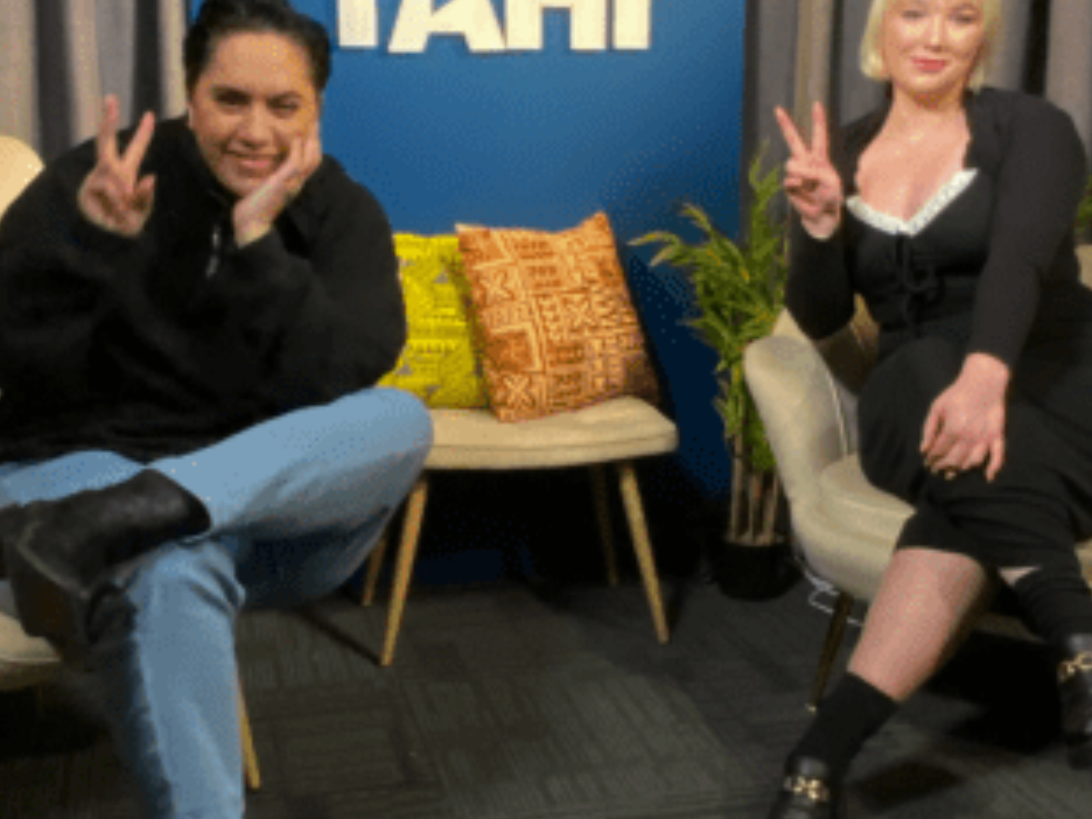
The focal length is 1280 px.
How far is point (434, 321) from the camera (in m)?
2.629
